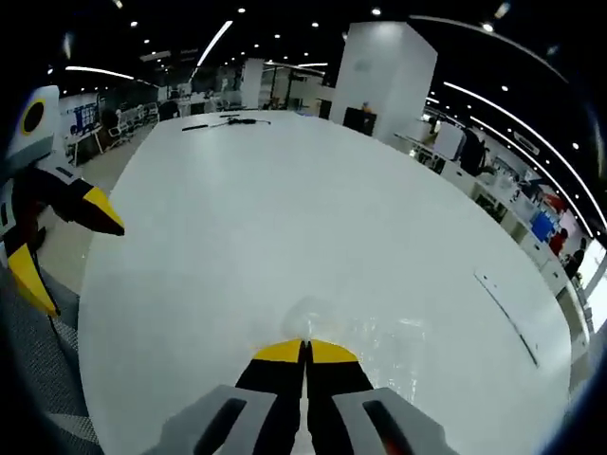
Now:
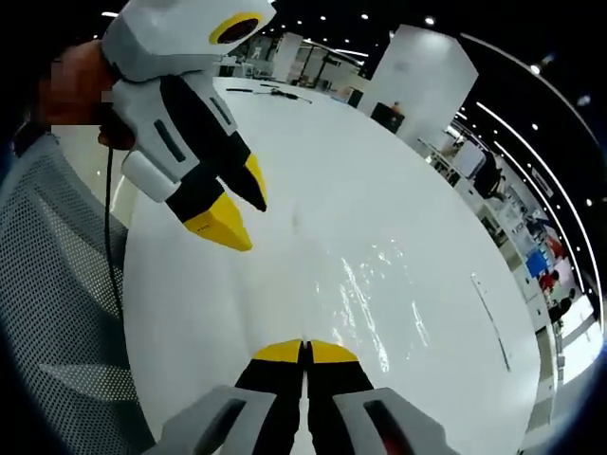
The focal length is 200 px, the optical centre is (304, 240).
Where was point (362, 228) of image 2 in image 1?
[318, 256]
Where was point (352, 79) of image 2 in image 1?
[319, 90]
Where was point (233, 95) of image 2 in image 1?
[189, 133]
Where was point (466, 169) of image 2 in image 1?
[449, 152]
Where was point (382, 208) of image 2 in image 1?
[348, 221]
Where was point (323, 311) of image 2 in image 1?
hidden
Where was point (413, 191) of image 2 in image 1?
[391, 191]
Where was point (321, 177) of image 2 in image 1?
[268, 203]
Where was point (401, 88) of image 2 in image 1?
[366, 88]
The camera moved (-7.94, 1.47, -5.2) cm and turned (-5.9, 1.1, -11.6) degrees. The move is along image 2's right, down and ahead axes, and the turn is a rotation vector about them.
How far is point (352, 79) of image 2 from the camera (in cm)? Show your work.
Match in image 1: (319, 90)
Lens distortion: too large to triangulate
Depth by eye ≈ 379.8 cm
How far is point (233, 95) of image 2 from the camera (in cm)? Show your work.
Match in image 1: (189, 133)
Lens distortion: too large to triangulate
Depth by eye ≈ 61.0 cm
